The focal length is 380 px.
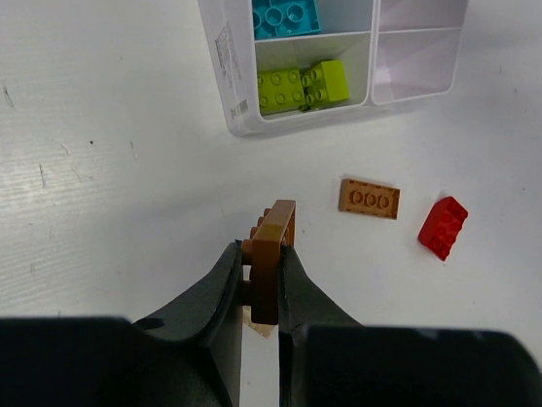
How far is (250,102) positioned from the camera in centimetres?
26.0

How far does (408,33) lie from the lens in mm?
289

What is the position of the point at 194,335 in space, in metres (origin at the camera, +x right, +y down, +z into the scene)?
(-0.013, 0.022, 0.063)

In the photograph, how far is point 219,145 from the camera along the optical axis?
0.32 m

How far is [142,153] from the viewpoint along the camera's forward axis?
0.30m

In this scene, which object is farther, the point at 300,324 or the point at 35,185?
the point at 35,185

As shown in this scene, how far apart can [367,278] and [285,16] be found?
0.25 meters

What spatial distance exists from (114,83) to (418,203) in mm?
316

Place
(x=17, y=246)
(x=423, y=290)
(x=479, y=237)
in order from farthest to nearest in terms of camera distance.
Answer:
(x=479, y=237), (x=423, y=290), (x=17, y=246)

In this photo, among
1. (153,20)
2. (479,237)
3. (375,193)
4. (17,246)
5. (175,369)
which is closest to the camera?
(175,369)

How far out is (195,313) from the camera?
81 millimetres

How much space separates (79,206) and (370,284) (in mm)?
274

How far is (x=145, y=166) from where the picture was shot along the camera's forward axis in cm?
29.8

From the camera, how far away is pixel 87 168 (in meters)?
0.28

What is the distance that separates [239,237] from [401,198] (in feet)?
0.59

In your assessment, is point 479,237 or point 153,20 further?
point 479,237

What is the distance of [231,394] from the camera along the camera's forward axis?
3.74 inches

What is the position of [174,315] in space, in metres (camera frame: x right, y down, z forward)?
(-0.020, 0.024, 0.080)

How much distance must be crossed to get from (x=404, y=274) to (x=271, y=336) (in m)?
0.16

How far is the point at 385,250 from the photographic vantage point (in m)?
0.39

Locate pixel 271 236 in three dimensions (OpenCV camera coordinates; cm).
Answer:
(0.0, 1.1, 13.2)

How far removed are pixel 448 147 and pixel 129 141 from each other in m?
0.33
